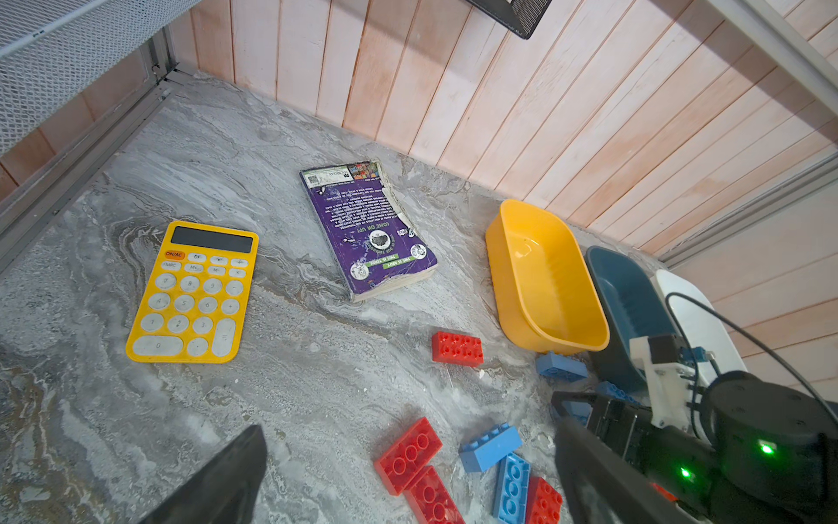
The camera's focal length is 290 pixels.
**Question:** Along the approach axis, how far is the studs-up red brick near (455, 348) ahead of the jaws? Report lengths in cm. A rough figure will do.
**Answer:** Looks like 23 cm.

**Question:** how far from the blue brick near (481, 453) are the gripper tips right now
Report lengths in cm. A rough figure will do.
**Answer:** Close to 26 cm.

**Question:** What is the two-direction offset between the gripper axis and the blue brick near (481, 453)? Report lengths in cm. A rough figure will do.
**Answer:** The sideways and vertical offset from the gripper's axis to the blue brick near (481, 453) is 8 cm to the right and 21 cm down.

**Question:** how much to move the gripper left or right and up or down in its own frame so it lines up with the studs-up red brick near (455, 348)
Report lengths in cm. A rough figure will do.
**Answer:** It's 6 cm to the right and 16 cm down in the gripper's frame.

